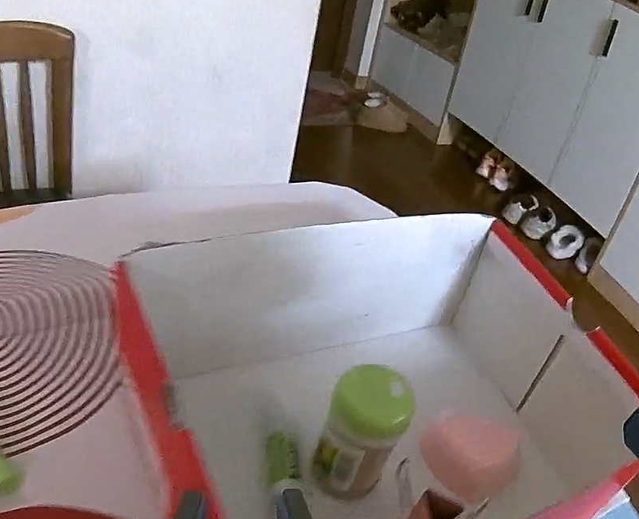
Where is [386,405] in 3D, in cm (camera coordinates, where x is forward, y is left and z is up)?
(31.0, -3.6, -7.6)

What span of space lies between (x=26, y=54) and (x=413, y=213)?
156.3 centimetres

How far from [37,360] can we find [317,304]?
198 mm

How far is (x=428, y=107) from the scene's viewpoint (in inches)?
109.54

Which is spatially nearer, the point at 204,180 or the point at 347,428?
the point at 347,428

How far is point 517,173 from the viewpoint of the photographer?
243.2 cm

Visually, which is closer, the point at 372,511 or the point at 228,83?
the point at 372,511

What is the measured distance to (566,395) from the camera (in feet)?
1.274

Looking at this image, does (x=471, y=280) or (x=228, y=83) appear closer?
(x=471, y=280)

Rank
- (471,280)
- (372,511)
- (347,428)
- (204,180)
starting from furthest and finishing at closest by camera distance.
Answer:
(204,180)
(471,280)
(372,511)
(347,428)

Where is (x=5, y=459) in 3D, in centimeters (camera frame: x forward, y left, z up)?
(30.1, 18.2, -11.2)

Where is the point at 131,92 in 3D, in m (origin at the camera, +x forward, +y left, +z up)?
(1.165, 0.373, 0.354)

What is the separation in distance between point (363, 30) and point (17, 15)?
2.301m

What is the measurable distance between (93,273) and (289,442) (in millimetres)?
212

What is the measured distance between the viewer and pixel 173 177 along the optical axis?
1339mm

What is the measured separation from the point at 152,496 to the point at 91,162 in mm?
1027

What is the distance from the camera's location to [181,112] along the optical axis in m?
1.247

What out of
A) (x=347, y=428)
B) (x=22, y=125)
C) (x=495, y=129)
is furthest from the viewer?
(x=495, y=129)

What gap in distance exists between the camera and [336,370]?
432 mm

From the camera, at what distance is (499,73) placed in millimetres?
2340

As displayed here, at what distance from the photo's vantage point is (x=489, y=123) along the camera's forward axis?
96.21 inches

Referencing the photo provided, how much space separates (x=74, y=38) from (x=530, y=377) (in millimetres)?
954

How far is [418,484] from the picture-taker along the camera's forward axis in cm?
36.8
